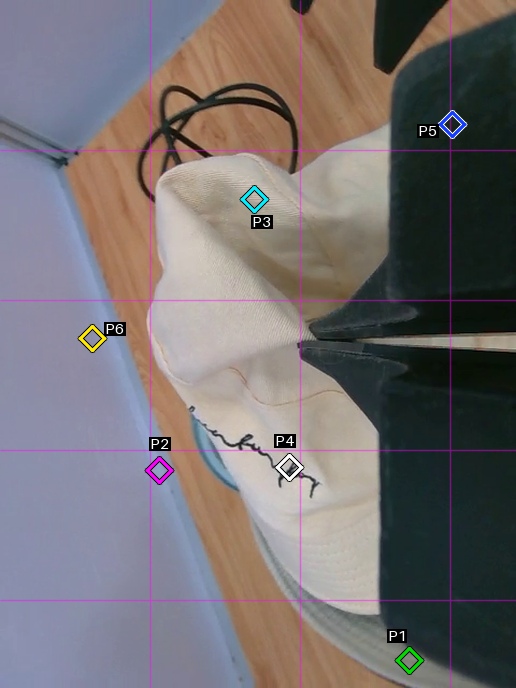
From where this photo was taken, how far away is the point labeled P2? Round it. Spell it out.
Twenty-four inches
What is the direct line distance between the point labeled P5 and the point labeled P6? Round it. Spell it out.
Twenty-six inches
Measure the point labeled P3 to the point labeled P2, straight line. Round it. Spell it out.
Twenty-one inches
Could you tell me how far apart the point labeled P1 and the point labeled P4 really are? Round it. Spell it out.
Five inches
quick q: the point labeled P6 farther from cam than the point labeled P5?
Yep
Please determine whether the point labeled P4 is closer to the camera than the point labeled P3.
Nope
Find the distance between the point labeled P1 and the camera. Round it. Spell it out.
Eight inches
